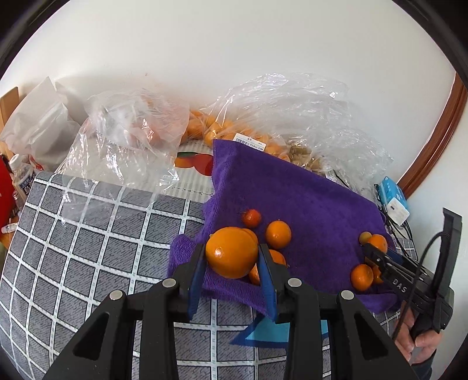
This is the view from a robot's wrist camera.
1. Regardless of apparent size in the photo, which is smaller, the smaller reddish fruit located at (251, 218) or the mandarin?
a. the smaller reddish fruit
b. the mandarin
a
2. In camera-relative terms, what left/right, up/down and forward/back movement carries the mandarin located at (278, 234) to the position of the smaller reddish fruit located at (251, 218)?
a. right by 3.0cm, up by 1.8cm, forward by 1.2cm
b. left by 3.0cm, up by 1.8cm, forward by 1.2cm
b
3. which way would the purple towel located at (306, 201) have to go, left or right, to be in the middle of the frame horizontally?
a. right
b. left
b
